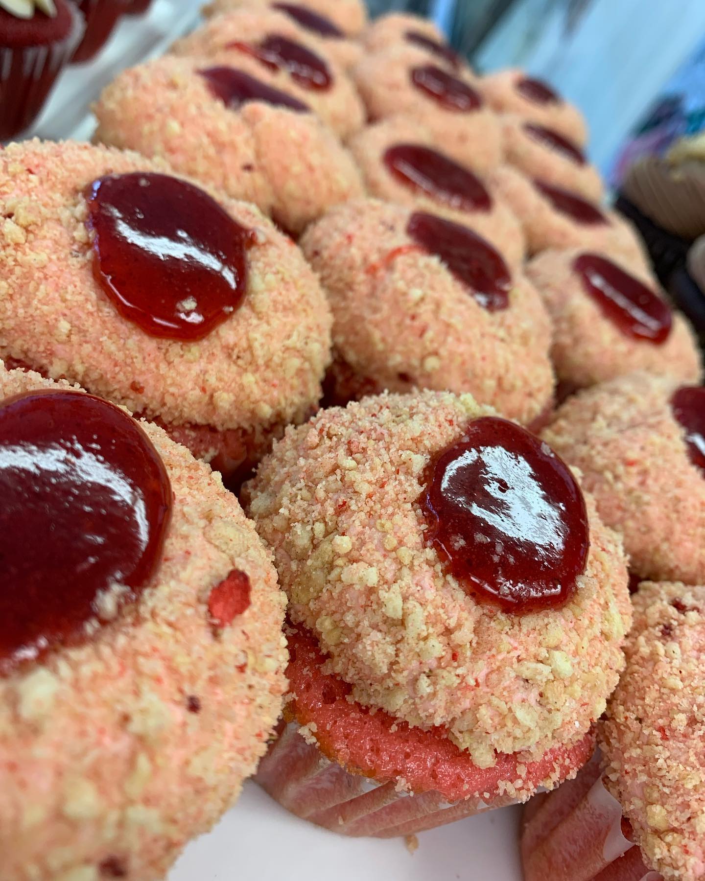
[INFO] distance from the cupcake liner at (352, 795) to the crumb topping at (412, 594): 4.3 centimeters.
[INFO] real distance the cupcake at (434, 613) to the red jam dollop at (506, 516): 2.0 centimeters.
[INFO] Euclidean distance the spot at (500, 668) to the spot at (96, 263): 9.6 centimeters.
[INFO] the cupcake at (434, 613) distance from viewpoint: 15.7 centimeters.
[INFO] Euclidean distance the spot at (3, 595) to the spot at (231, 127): 13.0 centimeters.
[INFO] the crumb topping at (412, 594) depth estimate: 15.7 centimeters.
